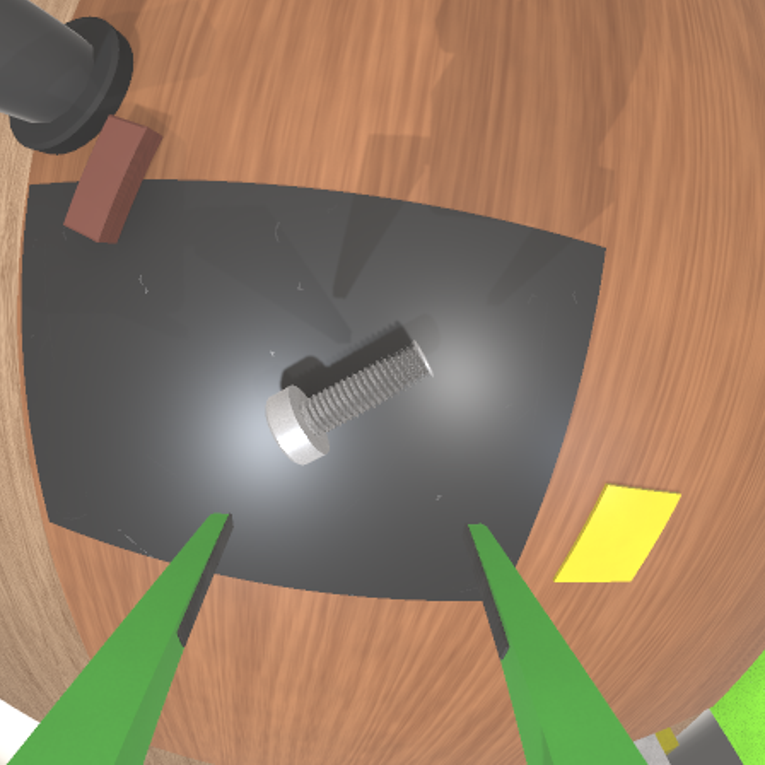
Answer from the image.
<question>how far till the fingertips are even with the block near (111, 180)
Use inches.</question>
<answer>3.7</answer>
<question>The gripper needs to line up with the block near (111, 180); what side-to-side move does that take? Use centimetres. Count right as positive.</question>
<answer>-12.2</answer>
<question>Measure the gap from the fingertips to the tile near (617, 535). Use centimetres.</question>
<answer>24.9</answer>
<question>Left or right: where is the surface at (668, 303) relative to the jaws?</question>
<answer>right</answer>
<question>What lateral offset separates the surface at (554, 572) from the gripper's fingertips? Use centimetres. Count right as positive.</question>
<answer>14.8</answer>
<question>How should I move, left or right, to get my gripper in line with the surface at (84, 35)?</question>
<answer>left</answer>
